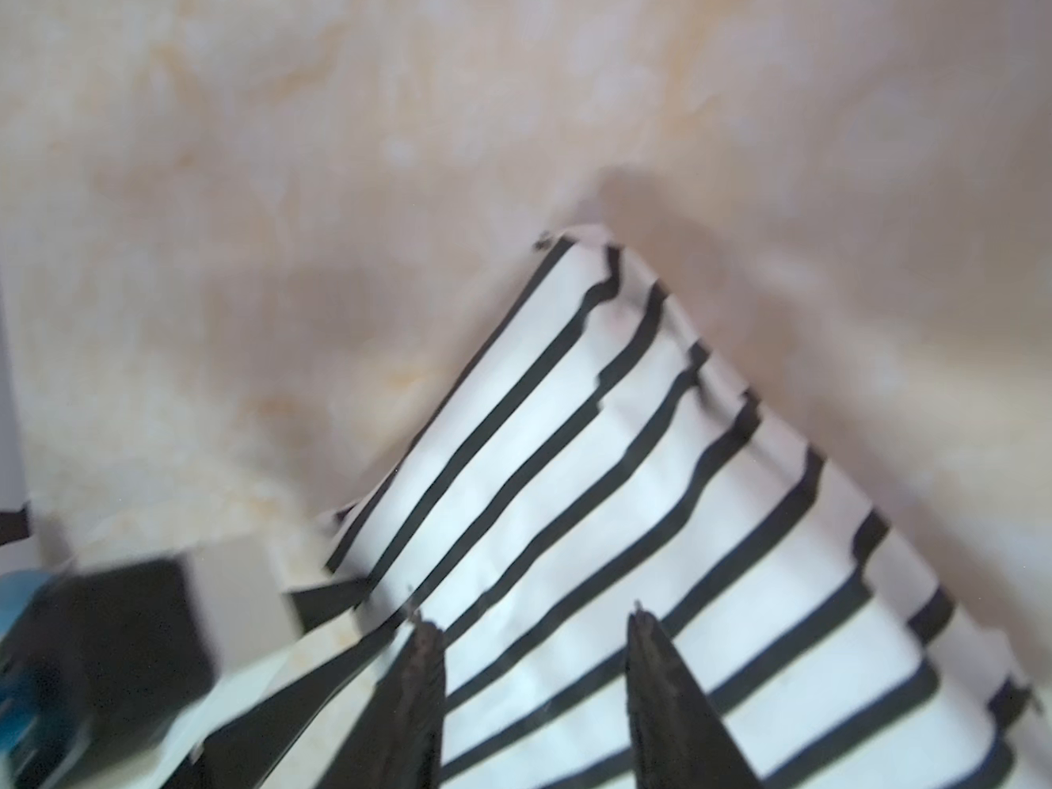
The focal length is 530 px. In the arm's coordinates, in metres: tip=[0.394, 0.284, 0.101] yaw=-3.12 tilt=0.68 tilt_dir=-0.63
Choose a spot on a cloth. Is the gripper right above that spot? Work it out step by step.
Cloth: at (658, 512)
Going straight down, the gripper lands at: (658, 513)
Offset right in the image ≈ 0.000 m
Offset up in the image ≈ 0.000 m
Image right, in the arm's axes = (cos(yaw), sin(yaw)) = (cos(-3.12), sin(-3.12)) = (-1.000, -0.022)
Image up, in the arm's axes = (-sin(yaw), cos(yaw)) = (0.022, -1.000)
Move = offset right × image right + offset up × image up = 0.000 × (-1.000, -0.022) + 0.000 × (0.022, -1.000) = (0.000, 0.000) m
Target = tip + move = (0.394, 0.284) + (0.000, 0.000) = (0.394, 0.284) m
Distance to move = √(0.000² + 0.000²) = 0.000 m
Lined up (within 0.02 m)? 0.000 < 0.02, so yes
